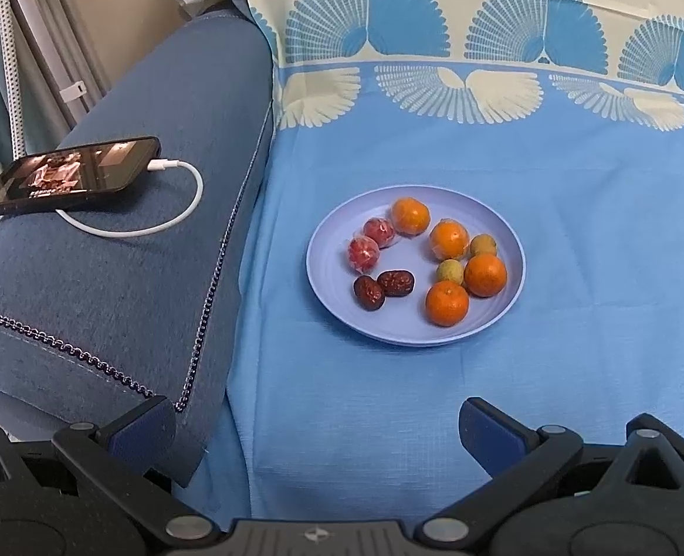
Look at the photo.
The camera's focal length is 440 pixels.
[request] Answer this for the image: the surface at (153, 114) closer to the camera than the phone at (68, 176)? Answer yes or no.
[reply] No.
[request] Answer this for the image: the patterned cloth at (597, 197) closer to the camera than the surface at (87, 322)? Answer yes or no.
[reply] No.
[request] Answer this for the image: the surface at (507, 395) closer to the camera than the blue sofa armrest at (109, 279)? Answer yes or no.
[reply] No.
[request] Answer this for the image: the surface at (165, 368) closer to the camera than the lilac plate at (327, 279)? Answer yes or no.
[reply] Yes.
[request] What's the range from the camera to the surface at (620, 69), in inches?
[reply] I'd say 24.2in.
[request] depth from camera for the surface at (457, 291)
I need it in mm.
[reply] It's roughly 352mm from the lens.
